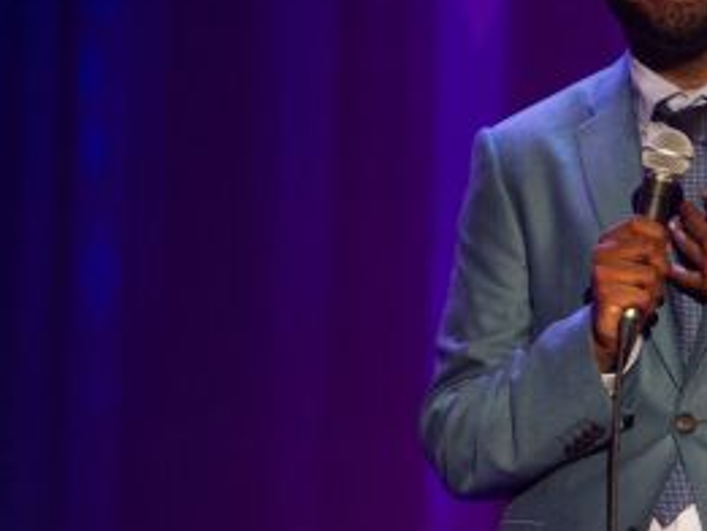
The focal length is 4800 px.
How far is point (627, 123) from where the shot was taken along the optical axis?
5212mm

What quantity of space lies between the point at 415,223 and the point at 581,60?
48 cm

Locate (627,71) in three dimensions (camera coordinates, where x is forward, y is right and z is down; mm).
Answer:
(5348, 305, -216)

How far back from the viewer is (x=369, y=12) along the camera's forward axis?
30.5ft

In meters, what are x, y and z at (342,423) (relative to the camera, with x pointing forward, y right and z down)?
(9.25, -0.02, 0.31)

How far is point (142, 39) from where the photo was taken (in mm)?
9688

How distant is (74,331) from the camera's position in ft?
31.7

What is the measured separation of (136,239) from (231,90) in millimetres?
358

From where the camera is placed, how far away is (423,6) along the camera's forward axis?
919 cm

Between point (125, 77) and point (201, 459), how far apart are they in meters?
0.81

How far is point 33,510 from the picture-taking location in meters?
9.72

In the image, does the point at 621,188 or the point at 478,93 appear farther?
the point at 478,93

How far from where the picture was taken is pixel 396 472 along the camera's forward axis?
9159 millimetres

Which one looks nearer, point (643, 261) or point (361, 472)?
point (643, 261)

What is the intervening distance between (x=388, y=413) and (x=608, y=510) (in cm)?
447

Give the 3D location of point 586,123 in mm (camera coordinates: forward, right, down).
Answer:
(5279, 257, -157)

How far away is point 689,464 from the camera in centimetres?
471

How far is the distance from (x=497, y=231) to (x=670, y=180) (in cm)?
81

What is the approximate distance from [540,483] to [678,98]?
0.50 m

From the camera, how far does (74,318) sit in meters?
9.66

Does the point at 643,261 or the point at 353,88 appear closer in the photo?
the point at 643,261
